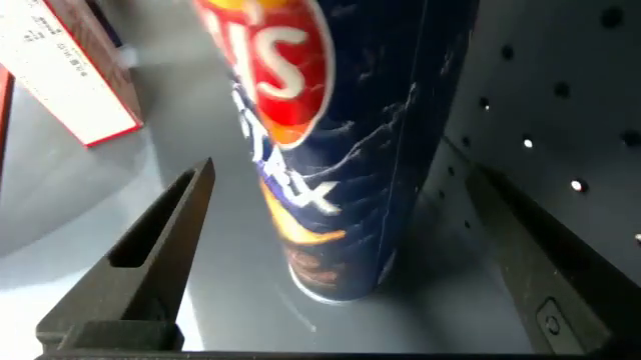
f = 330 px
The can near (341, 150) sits 8.4 centimeters from the camera.
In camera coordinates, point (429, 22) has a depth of 6.2 centimeters.
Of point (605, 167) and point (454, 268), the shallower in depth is point (605, 167).
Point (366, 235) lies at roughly 12.2 centimeters from the camera.
